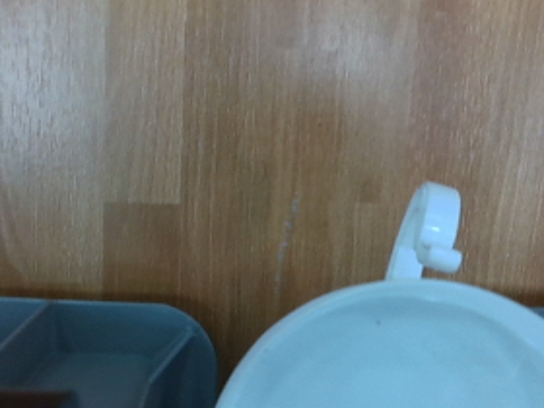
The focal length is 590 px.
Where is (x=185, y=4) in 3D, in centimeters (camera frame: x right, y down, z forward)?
(-3.0, -6.9, 20.5)

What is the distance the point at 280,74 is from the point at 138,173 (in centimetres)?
6.2

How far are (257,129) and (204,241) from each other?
4.6 centimetres

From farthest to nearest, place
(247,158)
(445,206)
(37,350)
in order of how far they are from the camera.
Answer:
1. (247,158)
2. (37,350)
3. (445,206)

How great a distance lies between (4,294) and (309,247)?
0.113 m

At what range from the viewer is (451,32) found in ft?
0.682

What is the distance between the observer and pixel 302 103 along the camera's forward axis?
8.31 inches

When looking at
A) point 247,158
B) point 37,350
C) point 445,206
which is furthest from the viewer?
point 247,158

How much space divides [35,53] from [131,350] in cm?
10.8

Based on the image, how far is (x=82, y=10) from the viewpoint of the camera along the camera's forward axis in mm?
204

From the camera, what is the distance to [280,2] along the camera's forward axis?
0.205 m

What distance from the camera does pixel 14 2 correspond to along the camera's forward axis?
0.204m

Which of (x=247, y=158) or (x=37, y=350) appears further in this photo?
(x=247, y=158)

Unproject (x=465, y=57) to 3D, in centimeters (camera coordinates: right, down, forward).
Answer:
(6.8, -5.2, 21.0)

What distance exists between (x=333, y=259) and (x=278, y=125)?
0.054m

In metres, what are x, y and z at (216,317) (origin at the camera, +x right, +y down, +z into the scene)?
(-0.021, 0.043, 0.224)

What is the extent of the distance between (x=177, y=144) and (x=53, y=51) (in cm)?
5.3

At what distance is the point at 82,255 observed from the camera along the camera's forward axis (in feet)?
0.717

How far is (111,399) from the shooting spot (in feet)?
0.584

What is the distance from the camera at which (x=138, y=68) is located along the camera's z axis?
8.19 inches

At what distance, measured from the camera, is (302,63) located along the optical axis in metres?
0.209

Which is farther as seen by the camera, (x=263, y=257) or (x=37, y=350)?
(x=263, y=257)

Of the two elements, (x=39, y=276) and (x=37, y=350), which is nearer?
(x=37, y=350)
